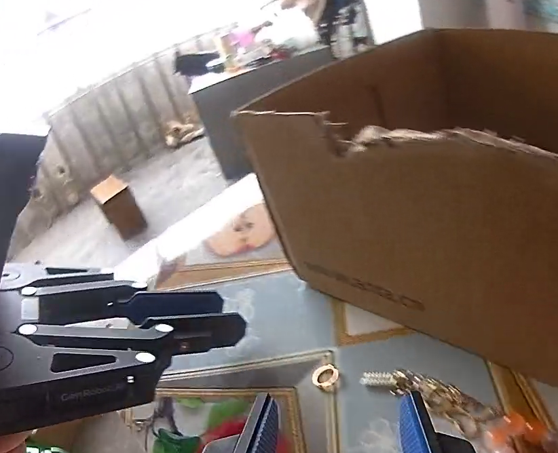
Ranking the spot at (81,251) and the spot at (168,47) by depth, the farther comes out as the spot at (168,47).
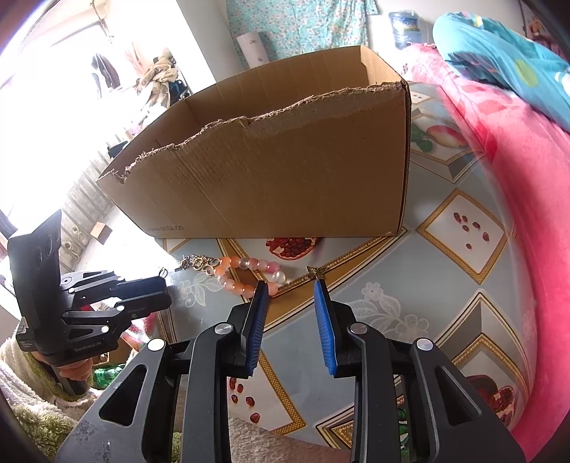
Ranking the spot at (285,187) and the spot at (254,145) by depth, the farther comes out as the spot at (285,187).
